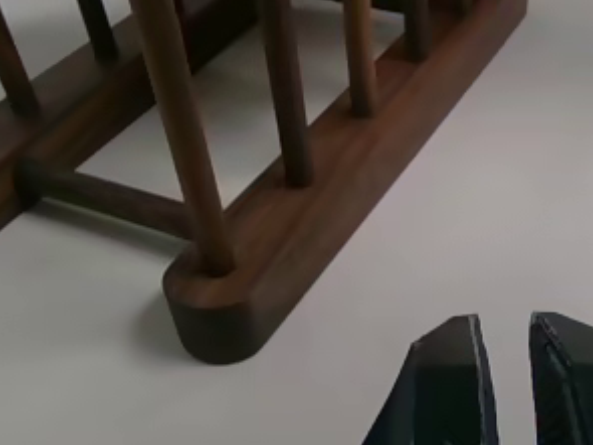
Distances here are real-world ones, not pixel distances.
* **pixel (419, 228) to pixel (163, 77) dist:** 9.0 cm.
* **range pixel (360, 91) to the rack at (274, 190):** 4.2 cm.
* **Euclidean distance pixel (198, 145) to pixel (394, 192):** 8.2 cm.
